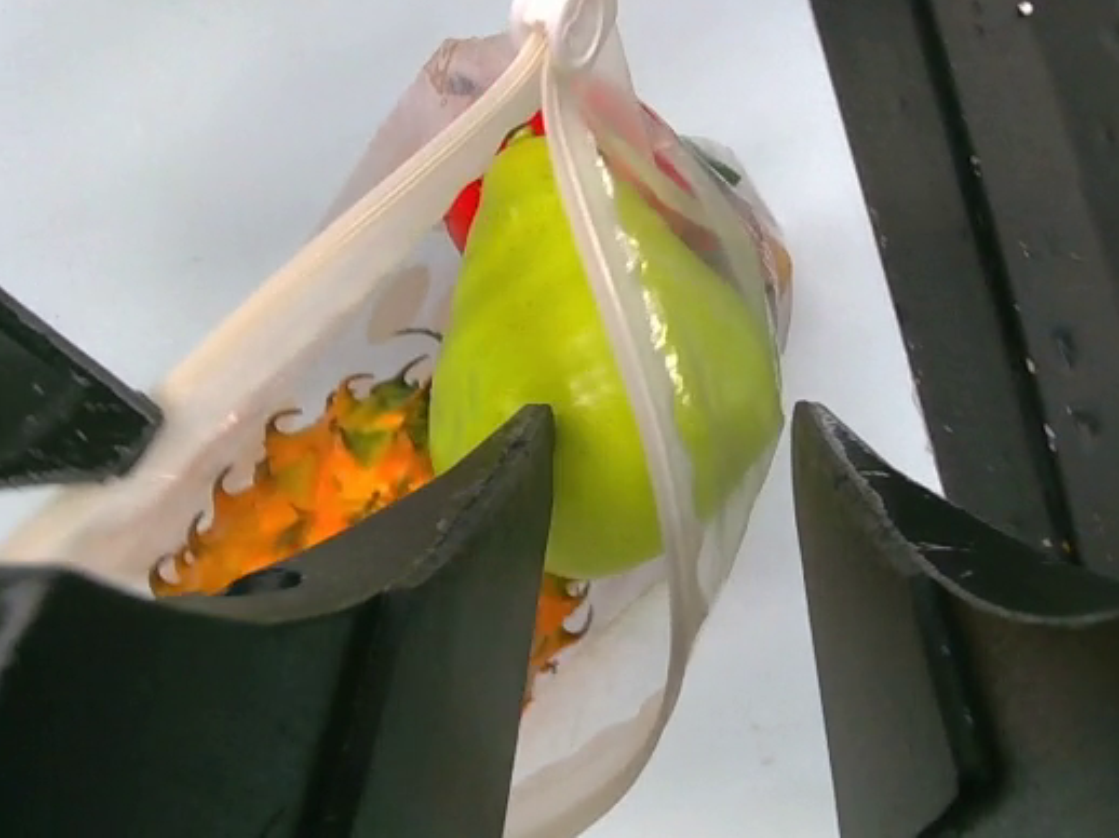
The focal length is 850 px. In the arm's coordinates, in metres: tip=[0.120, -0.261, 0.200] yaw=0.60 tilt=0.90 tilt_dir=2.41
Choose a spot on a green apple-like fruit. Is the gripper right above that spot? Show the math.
Green apple-like fruit: pixel (556, 353)
Where the gripper would land: (673, 425)
Gap right in the image ≈ -0.021 m
Gap up in the image ≈ 0.013 m
Image right, in the arm's axes = (cos(yaw), sin(yaw)) = (cos(0.60), sin(0.60)) = (0.825, 0.565)
Image up, in the arm's axes = (-sin(yaw), cos(yaw)) = (-0.565, 0.825)
Move = gap right * image right + gap up * image up = -0.021 * (0.825, 0.565) + 0.013 * (-0.565, 0.825) = (-0.025, -0.001) m
New position = tip + move = (0.120, -0.261) + (-0.025, -0.001) = (0.095, -0.262) m
Distance to move = sqrt((-0.025)^2 + (-0.001)^2) = 0.025 m
Lined up (within 0.02 m)? 0.025 >= 0.02, so no
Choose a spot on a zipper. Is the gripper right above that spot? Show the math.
Zipper: pixel (625, 322)
Where the gripper would land: (673, 425)
Gap right in the image ≈ -0.008 m
Gap up in the image ≈ 0.019 m
Image right, in the arm's axes = (cos(yaw), sin(yaw)) = (cos(0.60), sin(0.60)) = (0.825, 0.565)
Image up, in the arm's axes = (-sin(yaw), cos(yaw)) = (-0.565, 0.825)
Move = gap right * image right + gap up * image up = -0.008 * (0.825, 0.565) + 0.019 * (-0.565, 0.825) = (-0.017, 0.011) m
New position = tip + move = (0.120, -0.261) + (-0.017, 0.011) = (0.103, -0.250) m
Distance to move = sqrt((-0.017)^2 + 0.011^2) = 0.02025 m
Lined up (within 0.02 m)? 0.02025 >= 0.02, so no
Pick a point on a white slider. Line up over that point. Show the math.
White slider: pixel (562, 1)
Where the gripper would land: (673, 425)
Gap right in the image ≈ -0.017 m
Gap up in the image ≈ 0.075 m
Image right, in the arm's axes = (cos(yaw), sin(yaw)) = (cos(0.60), sin(0.60)) = (0.825, 0.565)
Image up, in the arm's axes = (-sin(yaw), cos(yaw)) = (-0.565, 0.825)
Move = gap right * image right + gap up * image up = -0.017 * (0.825, 0.565) + 0.075 * (-0.565, 0.825) = (-0.056, 0.052) m
New position = tip + move = (0.120, -0.261) + (-0.056, 0.052) = (0.064, -0.209) m
Distance to move = sqrt((-0.056)^2 + 0.052^2) = 0.076 m
Already lined up (within 0.02 m)? 0.076 >= 0.02, so no
